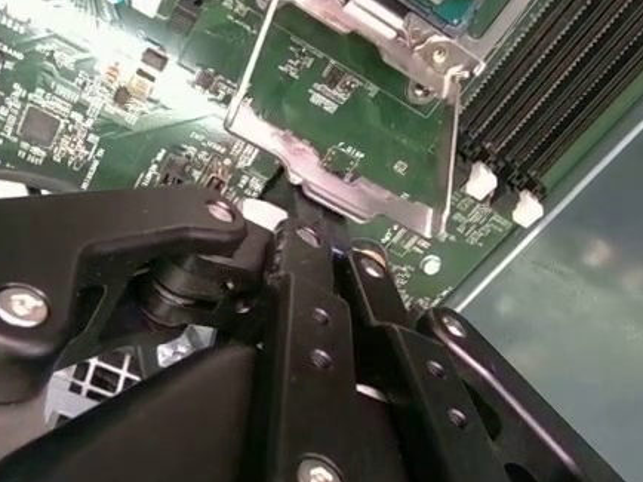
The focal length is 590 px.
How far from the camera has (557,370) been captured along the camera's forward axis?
26.8 centimetres

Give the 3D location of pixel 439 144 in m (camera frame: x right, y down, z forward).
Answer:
(0.039, -0.032, 0.200)

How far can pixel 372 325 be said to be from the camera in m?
0.11

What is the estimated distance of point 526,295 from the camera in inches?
9.03

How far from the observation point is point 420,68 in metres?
0.18

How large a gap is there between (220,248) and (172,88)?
0.09 meters

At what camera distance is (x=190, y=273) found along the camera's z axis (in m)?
0.11

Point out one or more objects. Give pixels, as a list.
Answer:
- cpu cover [311, 160]

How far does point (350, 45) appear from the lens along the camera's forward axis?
0.18m

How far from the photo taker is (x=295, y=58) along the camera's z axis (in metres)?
0.18

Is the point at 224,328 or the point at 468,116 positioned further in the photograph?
the point at 468,116

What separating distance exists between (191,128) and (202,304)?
95mm

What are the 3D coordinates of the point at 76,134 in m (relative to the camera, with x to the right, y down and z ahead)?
(-0.081, -0.035, 0.187)

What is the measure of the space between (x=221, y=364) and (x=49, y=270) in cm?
2.6

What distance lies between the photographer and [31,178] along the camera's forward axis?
18.5cm

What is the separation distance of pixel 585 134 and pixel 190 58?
131 millimetres

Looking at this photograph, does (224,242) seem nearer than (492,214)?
Yes

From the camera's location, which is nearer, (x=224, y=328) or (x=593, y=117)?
(x=224, y=328)
